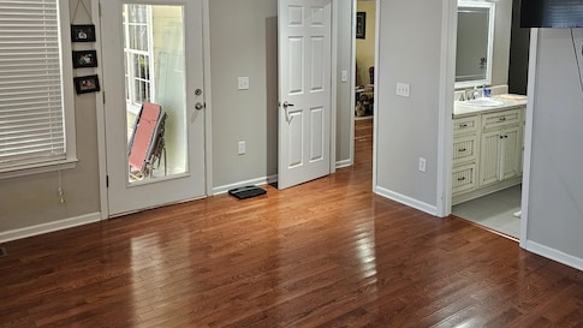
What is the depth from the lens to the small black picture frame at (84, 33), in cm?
400.0
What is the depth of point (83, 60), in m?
4.04
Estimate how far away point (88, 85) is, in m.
4.06
